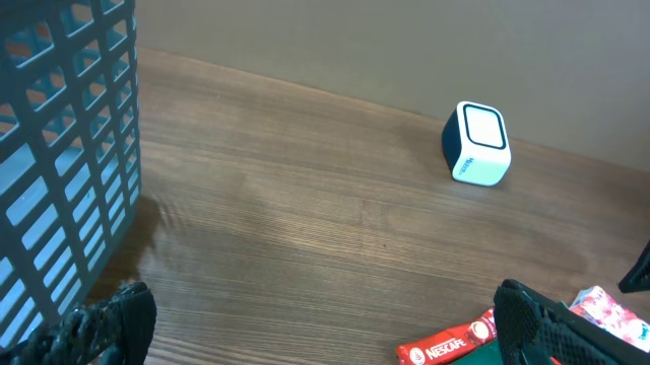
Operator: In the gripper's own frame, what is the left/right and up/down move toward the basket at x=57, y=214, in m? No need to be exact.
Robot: The alignment correction needed for the basket at x=57, y=214 in the end effector's frame is 0.16 m left and 0.03 m down.
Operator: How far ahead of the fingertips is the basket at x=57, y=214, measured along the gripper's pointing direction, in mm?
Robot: 99 mm forward.
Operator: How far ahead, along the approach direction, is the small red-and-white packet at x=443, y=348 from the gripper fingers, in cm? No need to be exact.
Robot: 15 cm or so.
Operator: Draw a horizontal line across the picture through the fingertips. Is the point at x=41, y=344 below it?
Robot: Yes.
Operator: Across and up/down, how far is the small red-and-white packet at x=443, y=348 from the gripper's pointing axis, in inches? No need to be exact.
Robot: Aligning the claw with the small red-and-white packet at x=443, y=348 in the gripper frame takes 5 in right and 9 in down.
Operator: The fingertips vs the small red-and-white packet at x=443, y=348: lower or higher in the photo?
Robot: In the photo, the fingertips appear higher than the small red-and-white packet at x=443, y=348.
